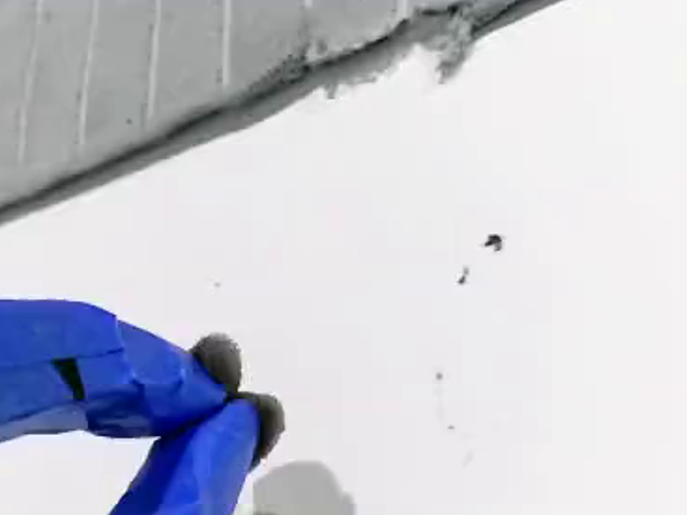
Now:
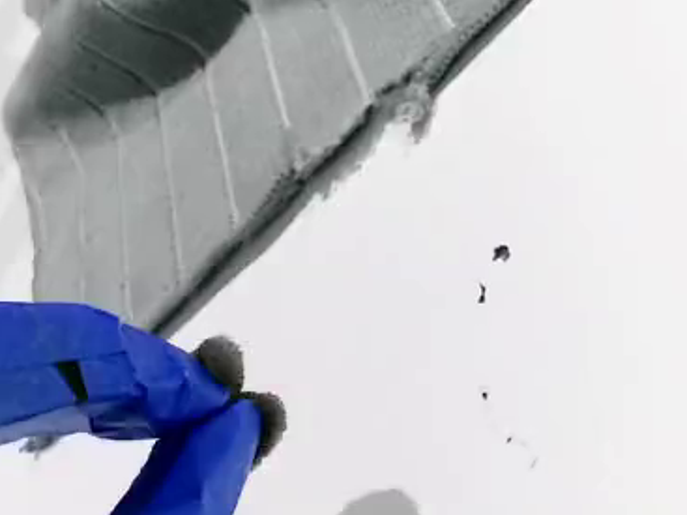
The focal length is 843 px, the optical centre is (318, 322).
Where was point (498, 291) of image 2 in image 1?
[479, 280]
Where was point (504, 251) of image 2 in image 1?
[496, 242]
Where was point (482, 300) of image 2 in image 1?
[461, 282]
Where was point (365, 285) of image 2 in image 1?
[348, 212]
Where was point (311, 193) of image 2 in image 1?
[316, 85]
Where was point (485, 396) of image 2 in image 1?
[439, 376]
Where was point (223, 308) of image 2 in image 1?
[190, 173]
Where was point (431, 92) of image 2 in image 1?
[473, 34]
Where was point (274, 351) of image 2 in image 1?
[236, 239]
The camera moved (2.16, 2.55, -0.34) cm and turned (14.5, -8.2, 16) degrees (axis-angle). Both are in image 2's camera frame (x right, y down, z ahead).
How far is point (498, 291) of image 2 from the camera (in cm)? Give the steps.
In image 1: (479, 280)
Lens distortion: small
Without the rotation = (479, 280) rotated by (-14.5, 8.2, -16) degrees = (622, 433)
Disparity in y = 433 − 291 = 142 px
Pixels from centre = 433 − 322 = 111 px
Depth = (focal length × move down − pixels from centre × move ahead) / disparity = (843 × 2.55 − 111 × (-0.34)) / 142 = (2149.65 − (-37.74)) / 142 = 2187.39 / 142 = 15.4 cm
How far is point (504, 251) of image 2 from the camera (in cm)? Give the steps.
In image 1: (496, 242)
Lens distortion: small
Without the rotation = (496, 242) rotated by (-14.5, 8.2, -16) degrees = (626, 390)
Disparity in y = 390 − 251 = 139 px
Pixels from centre = 390 − 322 = 68 px
Depth = (focal length × move down − pixels from centre × move ahead) / disparity = (843 × 2.55 − 68 × (-0.34)) / 139 = (2149.65 − (-23.12)) / 139 = 2172.77 / 139 = 15.6 cm
